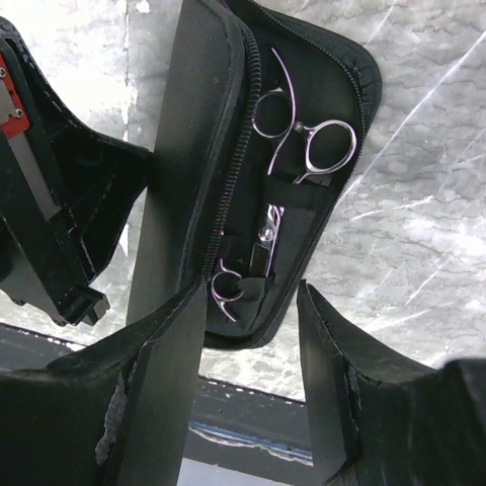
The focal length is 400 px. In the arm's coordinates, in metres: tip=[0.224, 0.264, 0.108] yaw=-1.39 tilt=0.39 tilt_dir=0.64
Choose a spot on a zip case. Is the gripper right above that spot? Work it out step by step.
Zip case: pixel (271, 101)
Where the gripper would land: (284, 195)
Gap right in the image ≈ -0.007 m
Gap up in the image ≈ 0.051 m
Image right, in the arm's axes = (cos(yaw), sin(yaw)) = (cos(-1.39), sin(-1.39)) = (0.180, -0.984)
Image up, in the arm's axes = (-sin(yaw), cos(yaw)) = (0.984, 0.180)
Move = gap right × image right + gap up × image up = -0.007 × (0.180, -0.984) + 0.051 × (0.984, 0.180) = (0.049, 0.016) m
New position = tip + move = (0.224, 0.264) + (0.049, 0.016) = (0.273, 0.280) m
Length of the move = √(0.049² + 0.016²) = 0.052 m
Lined up (within 0.02 m)? 0.052 ≥ 0.02, so no
